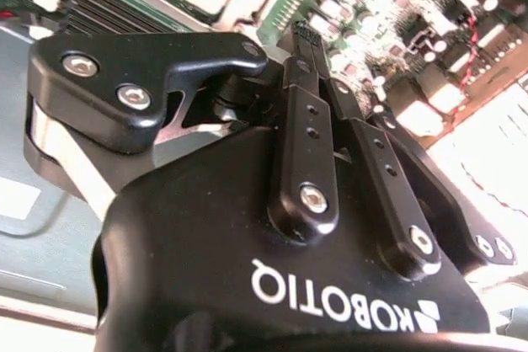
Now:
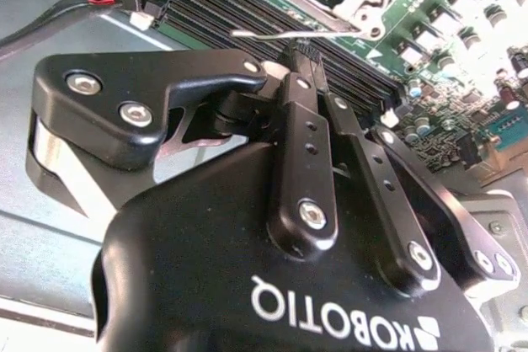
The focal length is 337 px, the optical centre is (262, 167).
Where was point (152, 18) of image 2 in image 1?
[50, 32]
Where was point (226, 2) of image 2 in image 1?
[121, 20]
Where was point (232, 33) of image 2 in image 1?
hidden
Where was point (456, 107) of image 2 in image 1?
hidden
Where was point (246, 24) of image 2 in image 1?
hidden
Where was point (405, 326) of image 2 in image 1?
on the gripper
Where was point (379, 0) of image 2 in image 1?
[250, 19]
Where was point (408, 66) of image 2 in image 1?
hidden
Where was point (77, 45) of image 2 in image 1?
out of view
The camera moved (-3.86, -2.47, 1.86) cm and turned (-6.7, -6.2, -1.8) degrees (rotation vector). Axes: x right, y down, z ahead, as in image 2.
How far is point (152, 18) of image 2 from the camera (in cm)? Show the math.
In image 1: (50, 32)
Lens distortion: small
Corrected for the turn = (50, 32) rotated by (6.7, 6.2, 1.8) degrees = (93, -12)
Disparity in x = 93 - 152 = -59 px
Pixels from centre = 93 - 262 = -169 px
Depth = (focal length * move right - pixels from centre * move ahead) / disparity = (337 * (-3.86) - (-169) * 1.86) / (-59) = (-1300.82 - (-314.34)) / (-59) = -986.48 / (-59) = 16.7 cm
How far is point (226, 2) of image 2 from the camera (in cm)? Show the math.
In image 1: (121, 20)
Lens distortion: small
Corrected for the turn = (121, 20) rotated by (6.7, 6.2, 1.8) degrees = (160, -27)
Disparity in x = 160 - 226 = -66 px
Pixels from centre = 160 - 262 = -102 px
Depth = (focal length * move right - pixels from centre * move ahead) / disparity = (337 * (-3.86) - (-102) * 1.86) / (-66) = (-1300.82 - (-189.72)) / (-66) = -1111.1 / (-66) = 16.8 cm
